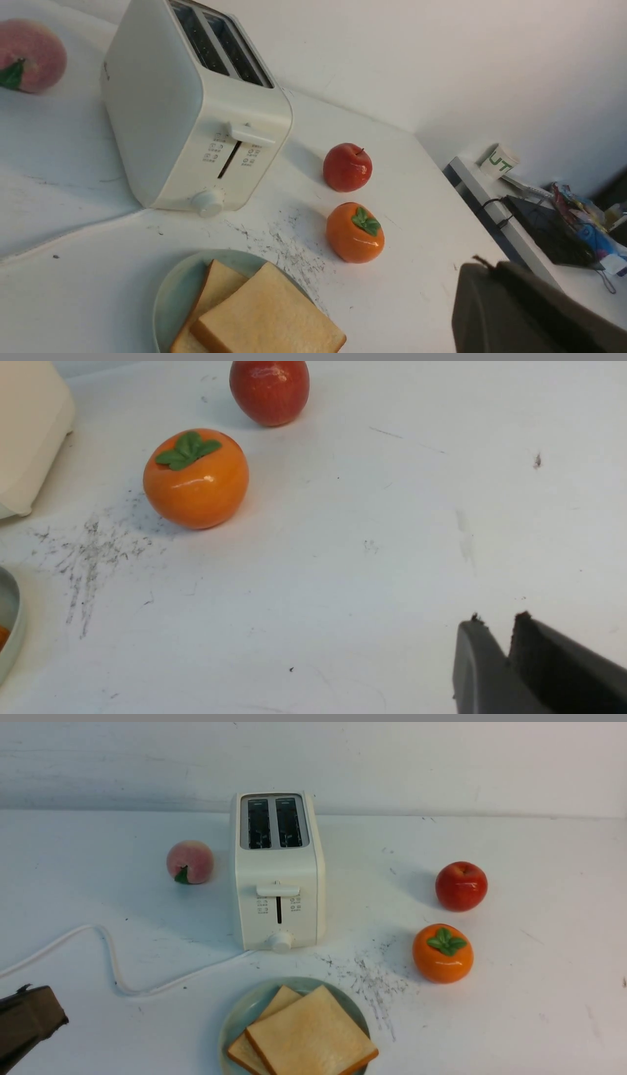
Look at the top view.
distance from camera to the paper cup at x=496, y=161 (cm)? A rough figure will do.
I'd estimate 135 cm.
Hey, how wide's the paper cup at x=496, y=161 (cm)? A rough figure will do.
Around 9 cm, I'd say.
